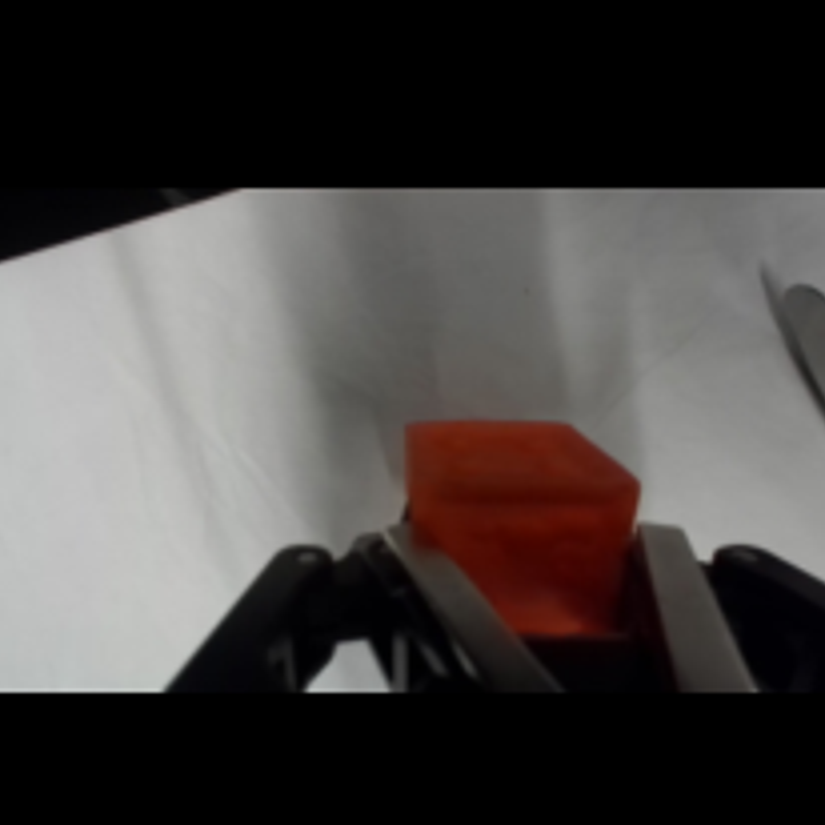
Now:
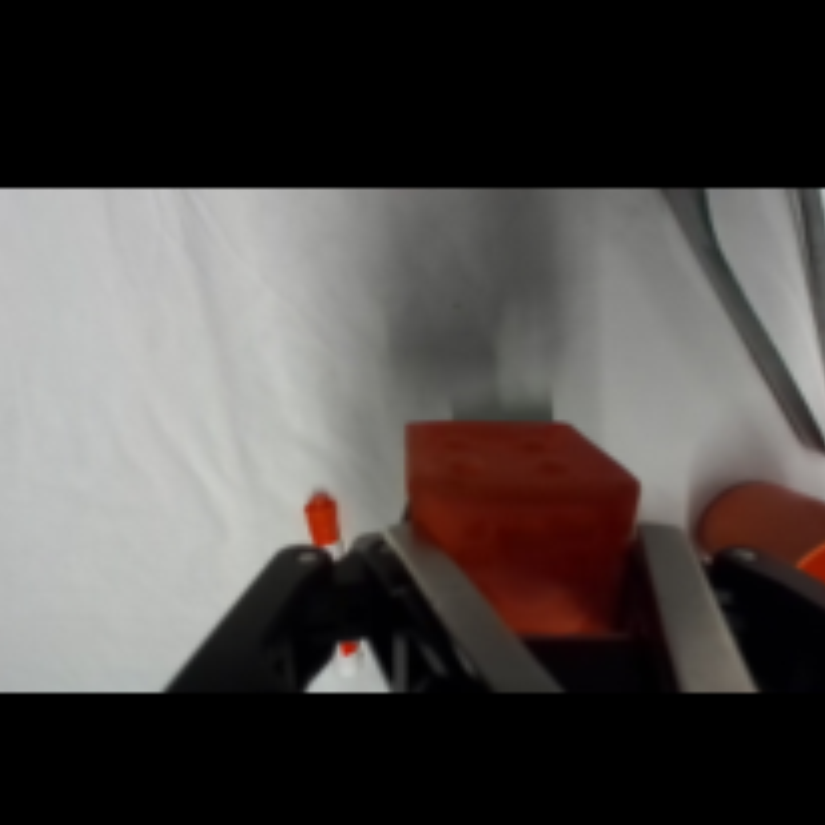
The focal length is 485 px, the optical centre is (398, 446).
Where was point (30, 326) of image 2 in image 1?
[51, 613]
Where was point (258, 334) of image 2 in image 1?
hidden
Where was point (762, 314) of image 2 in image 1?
out of view
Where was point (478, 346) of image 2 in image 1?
hidden
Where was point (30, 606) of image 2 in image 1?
out of view
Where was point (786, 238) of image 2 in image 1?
out of view
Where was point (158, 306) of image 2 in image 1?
[206, 582]
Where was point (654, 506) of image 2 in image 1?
out of view
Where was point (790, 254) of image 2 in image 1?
out of view
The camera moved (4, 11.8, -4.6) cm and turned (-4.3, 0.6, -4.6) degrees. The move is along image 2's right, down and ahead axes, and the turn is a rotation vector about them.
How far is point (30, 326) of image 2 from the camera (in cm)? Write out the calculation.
Same point in image 1: (51, 613)
Lens distortion: small
With the camera's turn undone = (51, 613) rotated by (4.3, -0.6, 4.6) degrees = (40, 546)
Shift in y = 546 − 326 = 220 px
Pixels from centre = 546 − 446 = 100 px
Depth = (focal length × move down − pixels from centre × move ahead) / shift = (485 × 11.8 − 100 × (-4.6)) / 220 = (5723 − (-460)) / 220 = 6183 / 220 = 28.1 cm
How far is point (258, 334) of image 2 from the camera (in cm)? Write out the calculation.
Same point in image 1: hidden, so can't triangulate
Depth ≈ 27.4 cm
